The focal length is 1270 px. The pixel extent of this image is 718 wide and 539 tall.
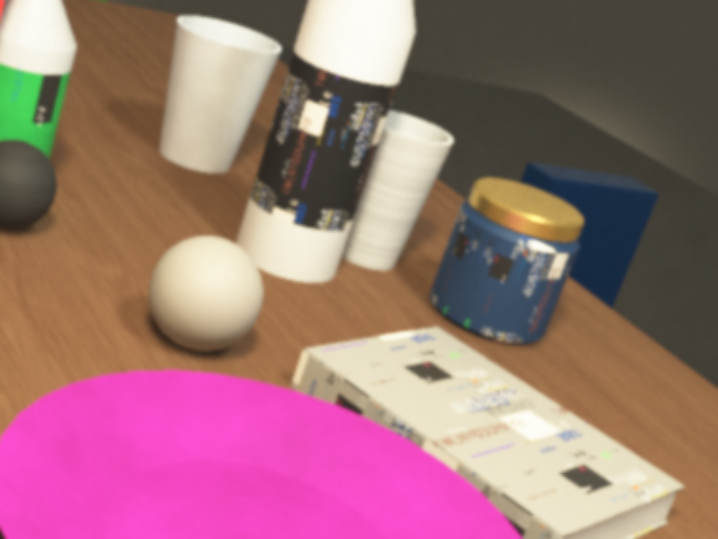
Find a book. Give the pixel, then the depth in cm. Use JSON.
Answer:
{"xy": [498, 440], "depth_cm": 70.4}

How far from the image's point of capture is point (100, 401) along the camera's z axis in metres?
0.617

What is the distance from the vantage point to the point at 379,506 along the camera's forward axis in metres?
0.635

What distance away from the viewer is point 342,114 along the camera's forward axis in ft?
2.796

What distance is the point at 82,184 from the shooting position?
939 mm

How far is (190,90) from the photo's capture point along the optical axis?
3.362ft

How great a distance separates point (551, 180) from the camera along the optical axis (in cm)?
255.0

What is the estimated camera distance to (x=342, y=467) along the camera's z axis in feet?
2.143
